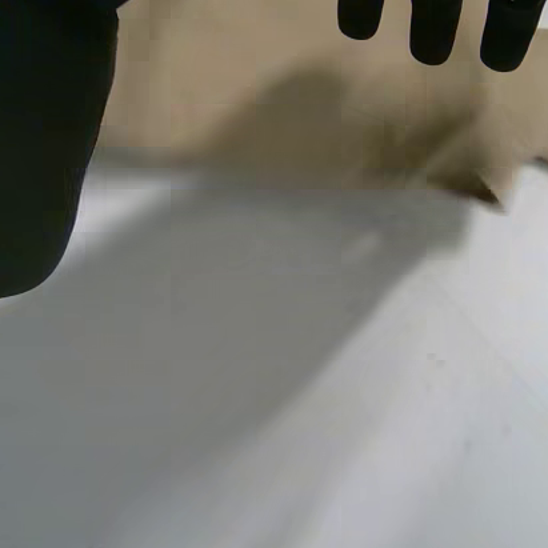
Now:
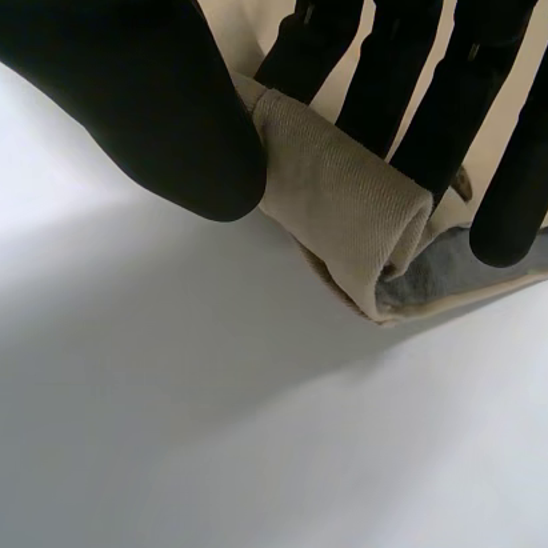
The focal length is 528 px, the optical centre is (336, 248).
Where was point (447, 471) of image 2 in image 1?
[422, 285]
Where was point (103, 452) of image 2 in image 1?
[169, 285]
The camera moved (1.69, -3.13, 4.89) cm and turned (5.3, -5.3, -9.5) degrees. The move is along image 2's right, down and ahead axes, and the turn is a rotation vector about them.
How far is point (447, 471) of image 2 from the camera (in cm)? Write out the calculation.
In image 1: (422, 285)
Lens distortion: small
Without the rotation = (422, 285) rotated by (-5.3, 5.3, 9.5) degrees = (463, 354)
Parallax in y = 354 − 471 = -117 px
Pixels from centre = 354 − 248 = 106 px
Depth = (focal length × move down − pixels from centre × move ahead) / parallax = (528 × (-3.13) − 106 × 4.89) / (-117) = (-1652.64 − 518.34) / (-117) = -2170.98 / (-117) = 18.6 cm
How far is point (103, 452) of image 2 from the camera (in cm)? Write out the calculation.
In image 1: (169, 285)
Lens distortion: small
Without the rotation = (169, 285) rotated by (-5.3, 5.3, 9.5) degrees = (212, 309)
Parallax in y = 309 − 452 = -143 px
Pixels from centre = 309 − 248 = 61 px
Depth = (focal length × move down − pixels from centre × move ahead) / parallax = (528 × (-3.13) − 61 × 4.89) / (-143) = (-1652.64 − 298.29) / (-143) = -1950.93 / (-143) = 13.6 cm
